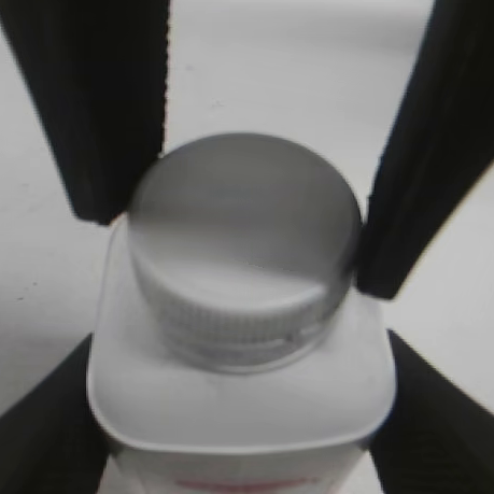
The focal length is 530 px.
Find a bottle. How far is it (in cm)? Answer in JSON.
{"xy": [242, 365], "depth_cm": 8.2}
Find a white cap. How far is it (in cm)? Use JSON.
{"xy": [244, 222], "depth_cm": 8.1}
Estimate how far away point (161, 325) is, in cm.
8.2
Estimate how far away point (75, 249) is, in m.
0.21
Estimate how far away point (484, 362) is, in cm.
18.3
